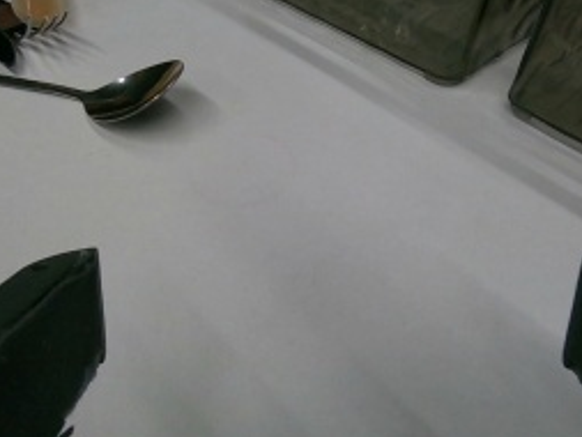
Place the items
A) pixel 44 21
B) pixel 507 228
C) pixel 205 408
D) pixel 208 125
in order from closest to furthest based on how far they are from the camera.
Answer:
pixel 205 408 < pixel 507 228 < pixel 208 125 < pixel 44 21

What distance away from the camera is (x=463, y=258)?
0.519ft

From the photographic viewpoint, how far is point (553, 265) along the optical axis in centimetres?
15.6

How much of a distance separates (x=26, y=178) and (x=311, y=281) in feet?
0.374

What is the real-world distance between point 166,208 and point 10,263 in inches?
2.06

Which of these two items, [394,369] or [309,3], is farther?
[309,3]

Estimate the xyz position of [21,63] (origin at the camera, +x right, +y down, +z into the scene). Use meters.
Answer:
(-0.127, -0.073, 0.235)

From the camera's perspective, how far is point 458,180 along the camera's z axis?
181mm

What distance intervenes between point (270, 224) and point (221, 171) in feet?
0.104

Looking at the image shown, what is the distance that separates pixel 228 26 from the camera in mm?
256

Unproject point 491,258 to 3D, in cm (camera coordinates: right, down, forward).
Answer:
(6.3, 1.3, 15.8)

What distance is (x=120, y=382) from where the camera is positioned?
0.430 feet

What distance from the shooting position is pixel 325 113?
8.18 inches

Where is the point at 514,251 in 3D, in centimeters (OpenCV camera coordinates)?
(7.1, 1.1, 16.0)

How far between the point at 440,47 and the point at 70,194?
15.9 centimetres

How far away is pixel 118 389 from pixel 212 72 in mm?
150

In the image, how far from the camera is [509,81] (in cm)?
22.1

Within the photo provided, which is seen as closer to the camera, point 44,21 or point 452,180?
point 452,180

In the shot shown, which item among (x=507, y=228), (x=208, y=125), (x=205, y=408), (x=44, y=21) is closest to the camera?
(x=205, y=408)

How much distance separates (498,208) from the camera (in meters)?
0.172

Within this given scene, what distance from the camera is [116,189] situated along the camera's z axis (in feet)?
0.587

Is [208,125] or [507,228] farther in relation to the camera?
[208,125]
